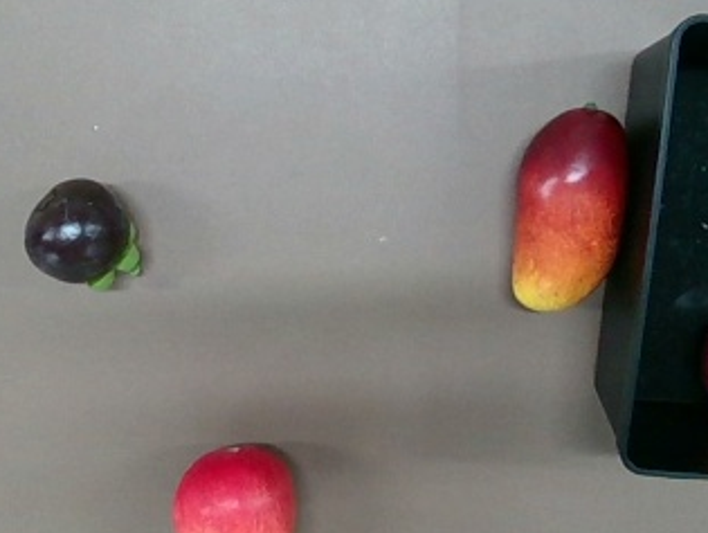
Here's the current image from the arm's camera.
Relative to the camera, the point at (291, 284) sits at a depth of 56 cm.
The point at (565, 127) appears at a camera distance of 50 cm.
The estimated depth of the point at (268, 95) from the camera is 54 cm.
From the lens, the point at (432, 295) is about 56 cm away.
